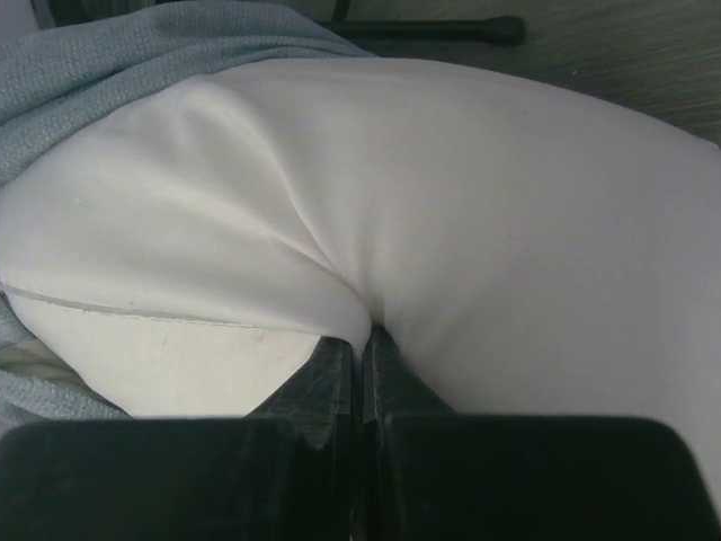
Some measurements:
**Question:** What's the camera's distance to point (70, 317)? (Unit: centimeters) Answer in JSON.
**Answer:** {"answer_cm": 16.9}

**Question:** What's the camera's distance to point (562, 331)? (Unit: centimeters) Answer in JSON.
**Answer:** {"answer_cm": 13.1}

**Question:** What's the camera's distance to point (196, 393)? (Unit: centimeters) Answer in JSON.
**Answer:** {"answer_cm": 15.0}

